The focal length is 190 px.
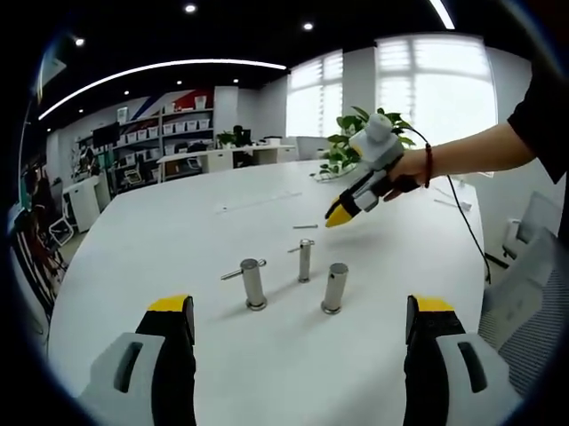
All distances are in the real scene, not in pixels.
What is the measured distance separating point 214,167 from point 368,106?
98.77 inches

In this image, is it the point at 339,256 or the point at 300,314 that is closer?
the point at 300,314

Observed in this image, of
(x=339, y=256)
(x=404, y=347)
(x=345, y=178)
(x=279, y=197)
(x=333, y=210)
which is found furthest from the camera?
(x=345, y=178)

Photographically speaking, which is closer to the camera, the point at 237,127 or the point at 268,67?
the point at 237,127

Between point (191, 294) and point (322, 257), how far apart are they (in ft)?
0.688

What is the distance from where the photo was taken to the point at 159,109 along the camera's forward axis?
349.2 centimetres

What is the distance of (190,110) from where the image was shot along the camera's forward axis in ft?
12.680

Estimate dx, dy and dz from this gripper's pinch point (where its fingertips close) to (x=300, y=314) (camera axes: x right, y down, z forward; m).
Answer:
(0.002, 0.057, 0.083)

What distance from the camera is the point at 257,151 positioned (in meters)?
3.844

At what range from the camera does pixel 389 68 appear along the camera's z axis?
1.811 m

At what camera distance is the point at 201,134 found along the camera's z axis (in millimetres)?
4273

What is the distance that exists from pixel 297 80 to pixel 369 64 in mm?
2098

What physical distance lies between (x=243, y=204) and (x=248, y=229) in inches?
6.07

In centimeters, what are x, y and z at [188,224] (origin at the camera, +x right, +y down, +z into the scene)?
(-25.5, 2.2, 39.2)

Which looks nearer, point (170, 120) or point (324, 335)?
point (324, 335)

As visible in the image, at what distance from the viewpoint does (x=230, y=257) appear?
29.4 cm

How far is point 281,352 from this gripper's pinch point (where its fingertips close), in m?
0.087

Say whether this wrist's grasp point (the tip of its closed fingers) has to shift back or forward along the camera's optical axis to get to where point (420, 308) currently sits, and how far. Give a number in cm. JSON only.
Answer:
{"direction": "back", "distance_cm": 4.1}

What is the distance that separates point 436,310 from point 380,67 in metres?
3.123

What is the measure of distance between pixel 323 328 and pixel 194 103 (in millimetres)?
5758

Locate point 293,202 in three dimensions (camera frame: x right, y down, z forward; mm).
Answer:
(-6, -37, 538)

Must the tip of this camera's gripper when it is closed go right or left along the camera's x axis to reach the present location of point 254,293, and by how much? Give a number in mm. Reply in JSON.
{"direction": "left", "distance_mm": 49}

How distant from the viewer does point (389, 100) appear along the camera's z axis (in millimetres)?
2028

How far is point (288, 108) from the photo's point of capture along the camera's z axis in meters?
4.021

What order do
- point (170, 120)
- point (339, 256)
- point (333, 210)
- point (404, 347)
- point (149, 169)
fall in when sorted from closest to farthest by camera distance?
1. point (404, 347)
2. point (339, 256)
3. point (333, 210)
4. point (149, 169)
5. point (170, 120)

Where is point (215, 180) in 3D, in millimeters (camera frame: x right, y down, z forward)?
(-367, -160, 795)

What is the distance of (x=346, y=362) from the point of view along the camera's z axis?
5.40 inches
